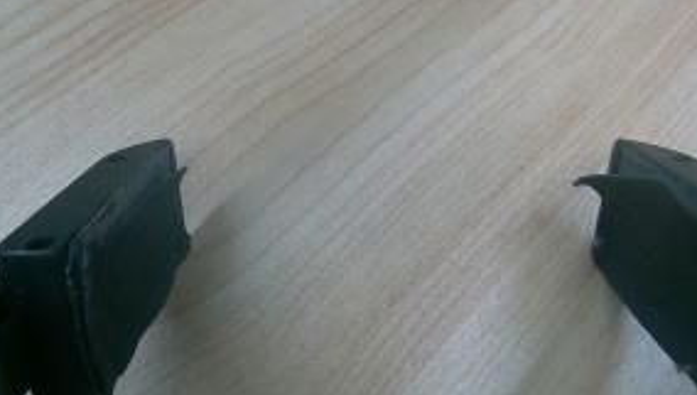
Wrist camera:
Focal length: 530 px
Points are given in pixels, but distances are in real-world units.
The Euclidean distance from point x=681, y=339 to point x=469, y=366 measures 3.7 cm.
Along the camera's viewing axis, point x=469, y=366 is 10.0 cm out.
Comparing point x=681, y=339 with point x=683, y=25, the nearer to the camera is point x=681, y=339.
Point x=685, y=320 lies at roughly 7.3 cm from the camera.
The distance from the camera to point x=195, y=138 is 11.7 cm.
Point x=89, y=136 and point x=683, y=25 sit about 14.2 cm from each other.
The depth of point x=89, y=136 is 11.8 cm.
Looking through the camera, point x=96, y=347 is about 6.7 cm away.
